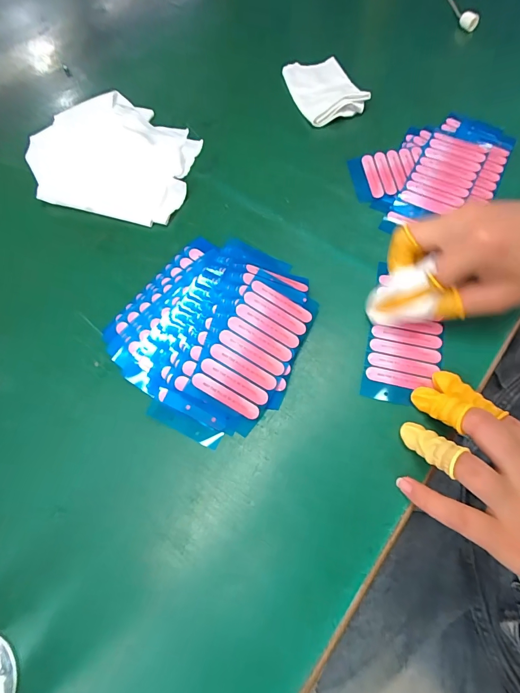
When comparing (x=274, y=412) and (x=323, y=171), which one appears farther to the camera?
(x=323, y=171)

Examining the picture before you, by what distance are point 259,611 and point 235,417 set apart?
0.116 meters

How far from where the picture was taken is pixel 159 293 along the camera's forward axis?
0.938 feet

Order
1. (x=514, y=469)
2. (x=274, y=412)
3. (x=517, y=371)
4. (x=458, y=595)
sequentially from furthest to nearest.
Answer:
(x=517, y=371), (x=458, y=595), (x=274, y=412), (x=514, y=469)

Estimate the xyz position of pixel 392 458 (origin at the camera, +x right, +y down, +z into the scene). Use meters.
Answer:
(0.089, 0.076, 0.240)

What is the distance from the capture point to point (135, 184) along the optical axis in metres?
0.339

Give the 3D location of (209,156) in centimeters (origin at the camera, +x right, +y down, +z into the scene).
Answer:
(-5.1, -19.1, 35.6)

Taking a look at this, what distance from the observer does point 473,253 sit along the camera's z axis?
0.218 metres

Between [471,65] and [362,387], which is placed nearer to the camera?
[362,387]

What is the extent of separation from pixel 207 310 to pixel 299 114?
257mm

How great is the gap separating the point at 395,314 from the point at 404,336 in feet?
0.081

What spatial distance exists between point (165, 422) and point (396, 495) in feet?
0.536

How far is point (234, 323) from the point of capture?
0.832 feet

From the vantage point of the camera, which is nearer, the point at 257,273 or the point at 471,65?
the point at 257,273

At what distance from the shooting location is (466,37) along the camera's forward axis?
42.1 cm

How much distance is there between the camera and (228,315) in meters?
0.255

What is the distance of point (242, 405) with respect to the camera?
0.809 ft

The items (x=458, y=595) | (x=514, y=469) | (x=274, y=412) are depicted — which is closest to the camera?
(x=514, y=469)

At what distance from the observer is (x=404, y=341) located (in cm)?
27.2

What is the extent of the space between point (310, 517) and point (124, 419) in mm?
145

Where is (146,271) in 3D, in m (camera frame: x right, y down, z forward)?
(-0.098, -0.064, 0.304)

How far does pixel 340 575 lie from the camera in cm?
21.4

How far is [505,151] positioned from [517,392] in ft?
0.779
